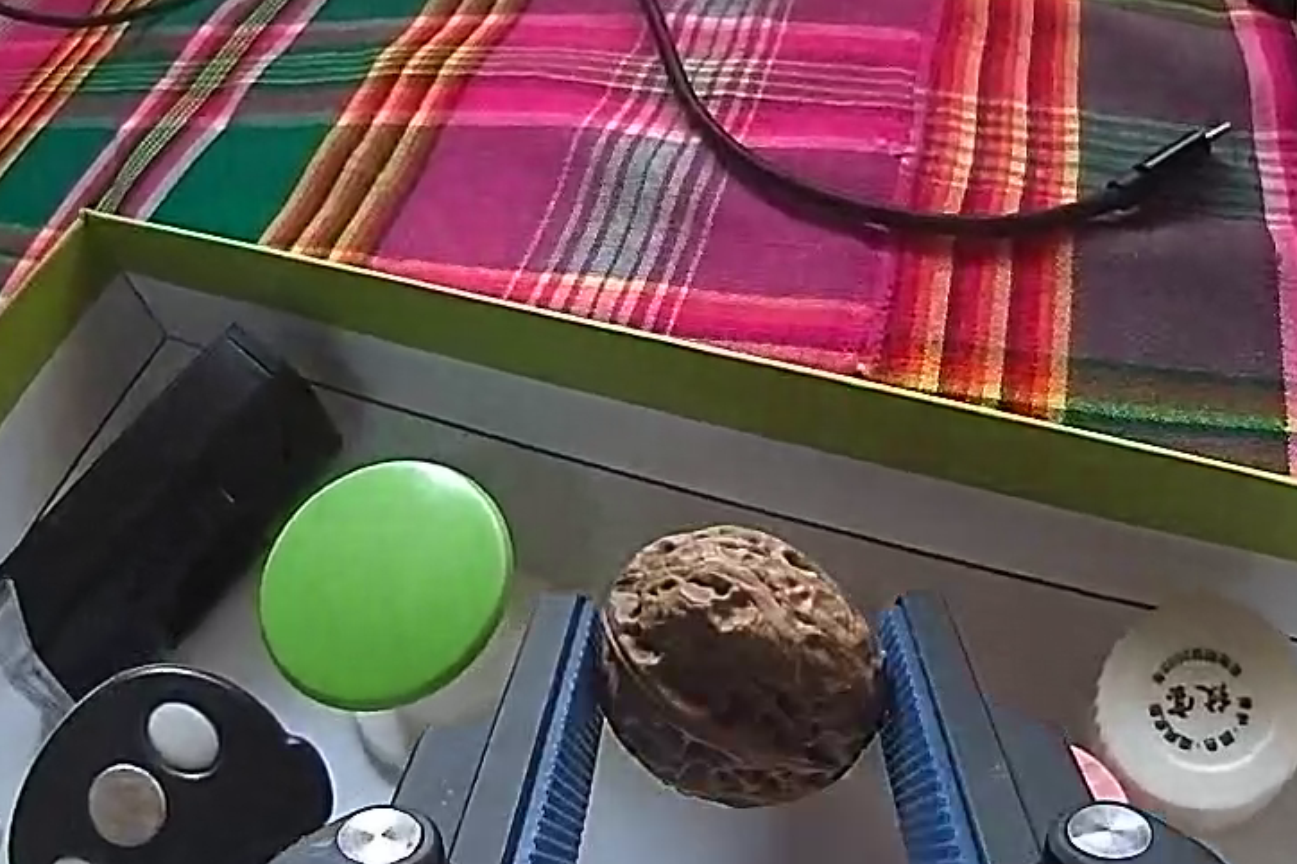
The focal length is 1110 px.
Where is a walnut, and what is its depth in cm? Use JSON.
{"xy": [740, 669], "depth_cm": 10.5}
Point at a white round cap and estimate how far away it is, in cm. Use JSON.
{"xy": [1199, 694], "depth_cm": 11.3}
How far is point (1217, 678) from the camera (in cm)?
11.4
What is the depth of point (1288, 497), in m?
0.113
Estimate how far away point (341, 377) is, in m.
0.173
